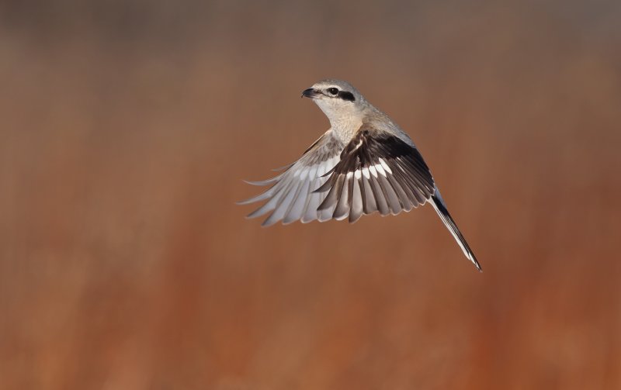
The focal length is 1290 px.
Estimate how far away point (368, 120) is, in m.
1.226
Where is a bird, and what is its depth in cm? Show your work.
Location: (352, 170)
Edge pixels: (248, 181), (434, 181)
Size in the image = 434 - 248 = 186 px
Actual size ≈ 17.2 cm
Distance = focal length · actual size / size in the image = 1290 · 17.2 / 186 = 119.3 cm
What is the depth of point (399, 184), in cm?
116.7
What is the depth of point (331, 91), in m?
1.164
